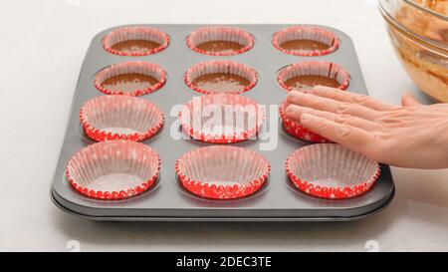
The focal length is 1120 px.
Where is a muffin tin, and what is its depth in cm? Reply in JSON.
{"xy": [176, 141], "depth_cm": 93.7}
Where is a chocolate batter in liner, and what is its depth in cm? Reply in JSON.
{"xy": [313, 76], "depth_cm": 106.0}
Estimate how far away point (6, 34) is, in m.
1.163
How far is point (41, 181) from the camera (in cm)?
92.3
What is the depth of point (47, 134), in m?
0.989
